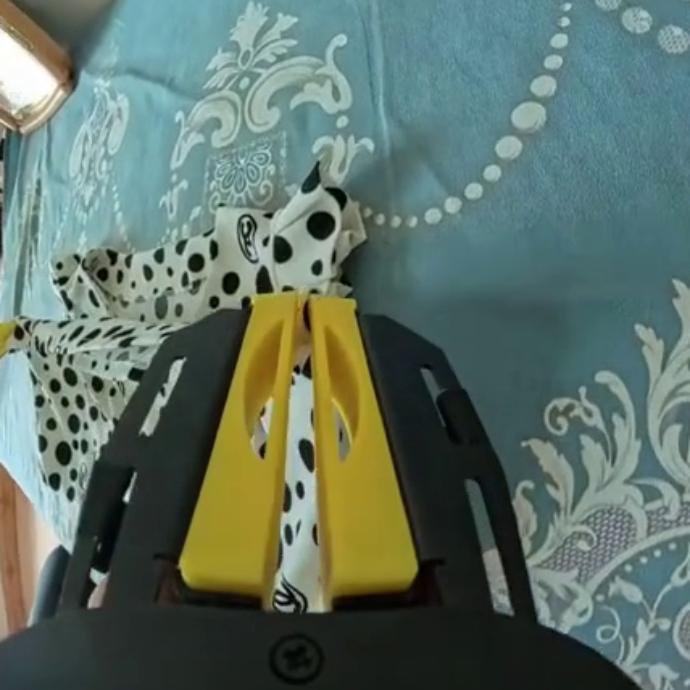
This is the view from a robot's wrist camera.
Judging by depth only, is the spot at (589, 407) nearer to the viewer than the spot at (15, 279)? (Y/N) Y
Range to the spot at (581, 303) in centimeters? 23.3 centimetres
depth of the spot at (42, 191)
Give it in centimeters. 85.5 centimetres
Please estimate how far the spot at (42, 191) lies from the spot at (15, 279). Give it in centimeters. 24.3 centimetres
